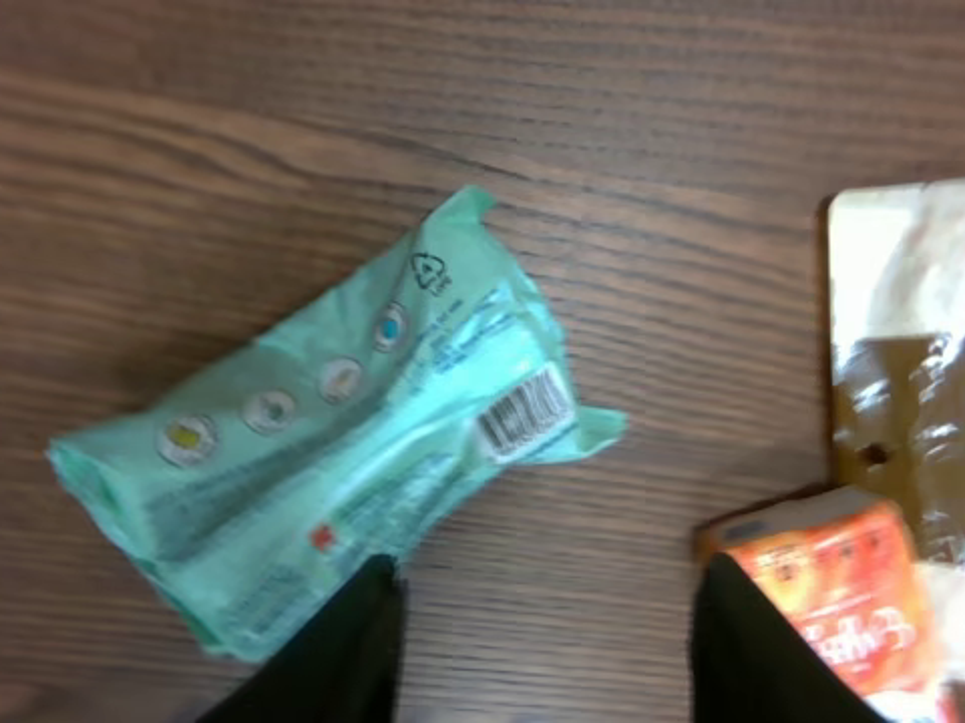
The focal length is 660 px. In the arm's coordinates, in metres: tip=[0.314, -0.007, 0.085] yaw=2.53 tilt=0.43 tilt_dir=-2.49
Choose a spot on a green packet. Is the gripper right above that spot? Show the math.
Green packet: pixel (336, 452)
Going straight down, the gripper lands at: (470, 463)
Gap right in the picture ≈ -0.031 m
Gap up in the picture ≈ 0.011 m
Picture right, in the arm's axes = (cos(yaw), sin(yaw)) = (cos(2.53), sin(2.53)) = (-0.819, 0.574)
Picture up, in the arm's axes = (-sin(yaw), cos(yaw)) = (-0.574, -0.819)
Move = gap right × picture right + gap up × picture up = -0.031 × (-0.819, 0.574) + 0.011 × (-0.574, -0.819) = (0.019, -0.027) m
New position = tip + move = (0.314, -0.007) + (0.019, -0.027) = (0.333, -0.034) m
Distance to move = √(0.019² + (-0.027)²) = 0.033 m
Lined up (within 0.02 m)? 0.033 ≥ 0.02, so no
